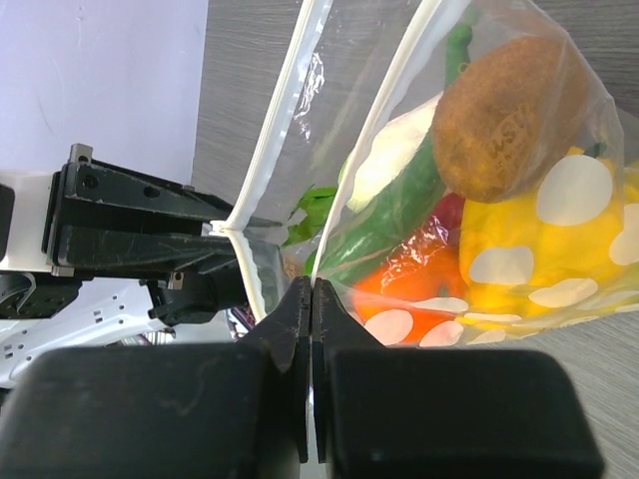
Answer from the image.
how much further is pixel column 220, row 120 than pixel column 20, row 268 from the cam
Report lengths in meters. About 0.429 m
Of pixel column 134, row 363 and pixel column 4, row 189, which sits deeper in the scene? Pixel column 4, row 189
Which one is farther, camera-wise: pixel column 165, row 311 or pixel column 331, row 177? Pixel column 165, row 311
